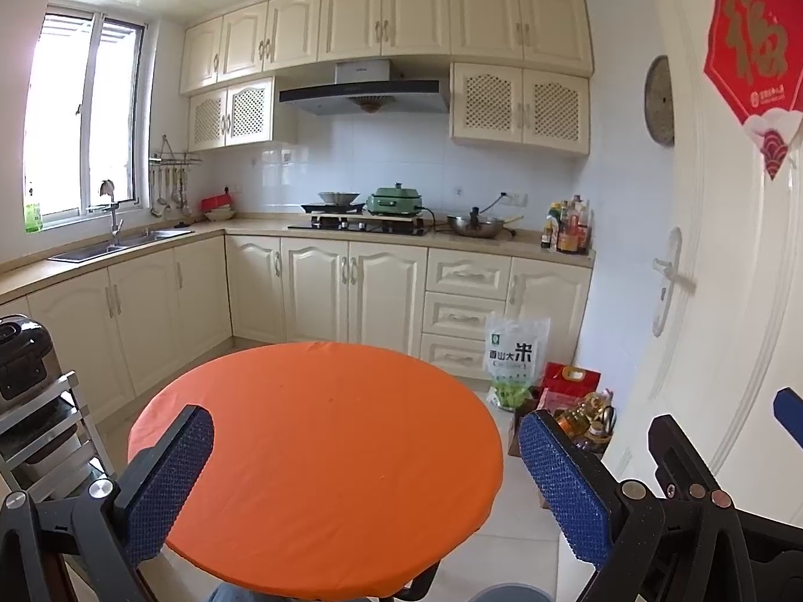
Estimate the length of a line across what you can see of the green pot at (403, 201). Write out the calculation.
Real span ≈ 31.5 cm
Edges: (369, 196), (421, 201)
Span in the image = sqrt((421 - 369)^2 + (201 - 196)^2) = 52 px
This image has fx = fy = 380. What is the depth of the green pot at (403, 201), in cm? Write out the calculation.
Distance = focal length * real span / span in the image = 380 * 31.5 / 52 = 230.2 cm
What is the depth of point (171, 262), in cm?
218.1
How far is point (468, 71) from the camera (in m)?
1.88
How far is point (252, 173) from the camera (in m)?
2.95
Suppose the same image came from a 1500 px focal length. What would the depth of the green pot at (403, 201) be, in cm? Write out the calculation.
Distance = focal length * real span / span in the image = 1500 * 31.5 / 52 = 908.7 cm
